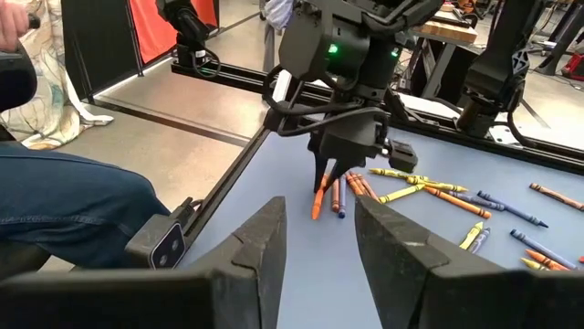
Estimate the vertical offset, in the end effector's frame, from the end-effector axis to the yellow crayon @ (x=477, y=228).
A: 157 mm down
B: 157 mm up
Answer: A: 157 mm down
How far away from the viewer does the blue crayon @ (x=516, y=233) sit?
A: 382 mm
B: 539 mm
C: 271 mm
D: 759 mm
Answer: A: 382 mm
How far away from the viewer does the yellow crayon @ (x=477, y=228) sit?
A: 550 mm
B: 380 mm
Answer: B: 380 mm
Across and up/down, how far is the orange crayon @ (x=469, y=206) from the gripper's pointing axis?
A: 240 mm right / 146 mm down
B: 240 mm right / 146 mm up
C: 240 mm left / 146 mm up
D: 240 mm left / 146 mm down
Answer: A: 240 mm right / 146 mm down
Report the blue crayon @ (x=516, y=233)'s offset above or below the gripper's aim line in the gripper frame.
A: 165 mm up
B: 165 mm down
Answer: B: 165 mm down
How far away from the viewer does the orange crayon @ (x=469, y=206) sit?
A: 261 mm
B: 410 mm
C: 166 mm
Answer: B: 410 mm
